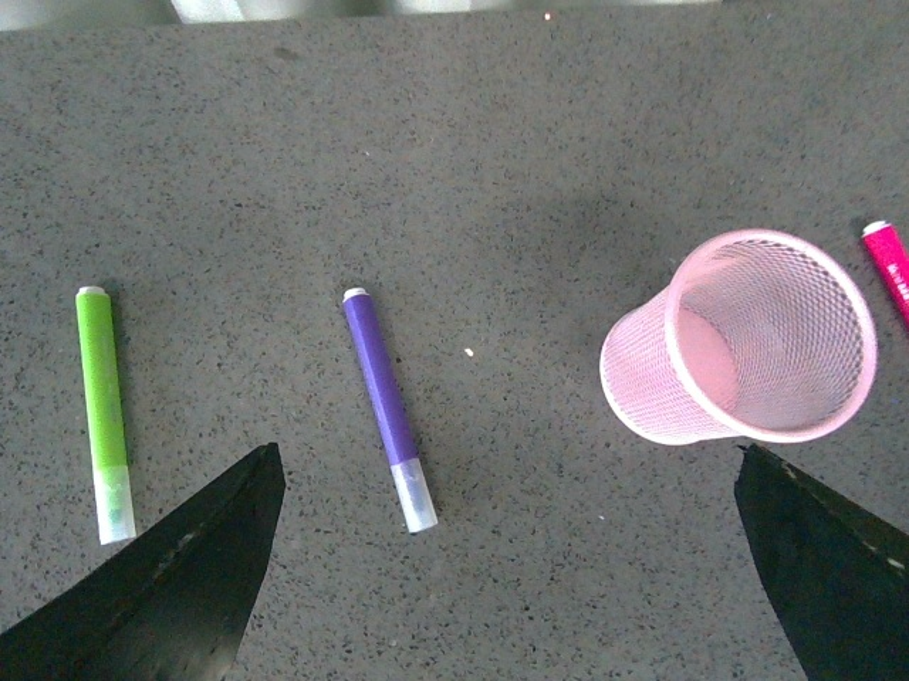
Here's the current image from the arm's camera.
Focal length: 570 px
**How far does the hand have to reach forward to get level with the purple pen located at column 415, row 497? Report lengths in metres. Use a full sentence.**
The forward offset of the purple pen located at column 415, row 497 from the gripper's fingertips along the approach axis is 0.13m.

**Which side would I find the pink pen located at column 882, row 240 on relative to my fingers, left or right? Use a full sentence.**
Aligning the TCP with the pink pen located at column 882, row 240 requires a shift to the right.

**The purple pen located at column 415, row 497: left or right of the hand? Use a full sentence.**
Aligning the TCP with the purple pen located at column 415, row 497 requires a shift to the left.

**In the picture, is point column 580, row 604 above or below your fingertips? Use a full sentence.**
In the picture, point column 580, row 604 is below the fingertips.

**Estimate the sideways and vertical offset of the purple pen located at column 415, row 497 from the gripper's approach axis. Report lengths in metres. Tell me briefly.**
You'd move 0.03m left and 0.14m down.

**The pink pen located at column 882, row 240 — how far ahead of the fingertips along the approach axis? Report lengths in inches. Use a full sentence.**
Looking down the gripper's axis, the fingertips are behind the pink pen located at column 882, row 240 by 10in.

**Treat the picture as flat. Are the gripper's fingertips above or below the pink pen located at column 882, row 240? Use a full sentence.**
In the picture, the gripper's fingertips are below the pink pen located at column 882, row 240.

